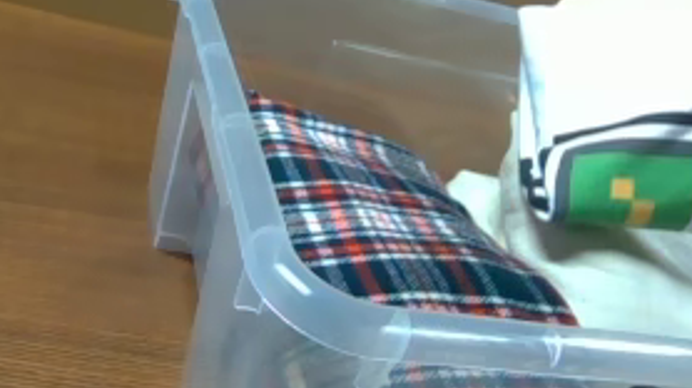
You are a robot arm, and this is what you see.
depth of the spot at pixel (479,267)
Use millimetres. Reply in plain English.
The distance between the lens and the spot at pixel (479,267) is 344 mm.
depth of the spot at pixel (262,58)
Use millimetres. Reply in plain English.
The distance between the lens and the spot at pixel (262,58) is 426 mm.
depth of the spot at pixel (533,272)
Use millimetres. Reply in plain English.
The distance between the lens and the spot at pixel (533,272) is 367 mm.
depth of the spot at pixel (327,58)
Use millimetres. Reply in plain English.
The distance between the lens and the spot at pixel (327,58) is 437 mm.
depth of the spot at pixel (561,230)
Use millimetres. Reply in plain English.
The distance between the lens and the spot at pixel (561,230) is 390 mm.
depth of the spot at pixel (220,160)
Use millimetres. Reply in plain English.
The distance between the lens and the spot at pixel (220,160) is 227 mm.
